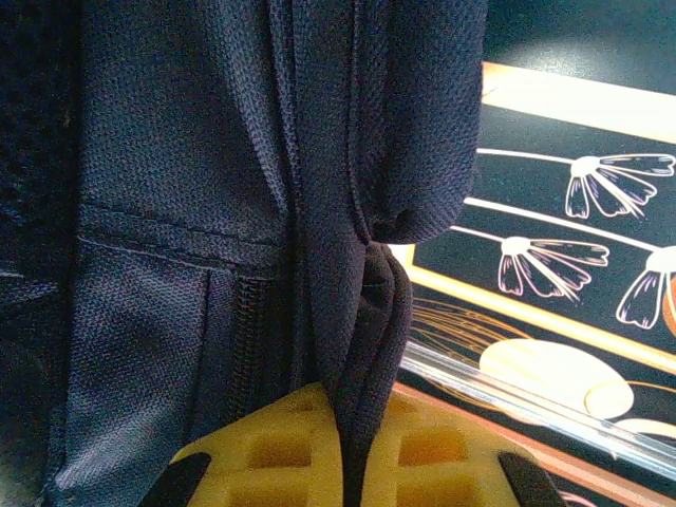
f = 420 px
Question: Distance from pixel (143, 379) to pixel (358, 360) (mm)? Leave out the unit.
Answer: 69

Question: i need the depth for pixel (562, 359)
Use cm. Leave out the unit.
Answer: 70.0

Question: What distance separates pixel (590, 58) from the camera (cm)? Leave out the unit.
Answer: 36.6

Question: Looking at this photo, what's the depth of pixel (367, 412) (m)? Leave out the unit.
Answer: 0.075

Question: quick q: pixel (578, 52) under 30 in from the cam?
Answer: yep

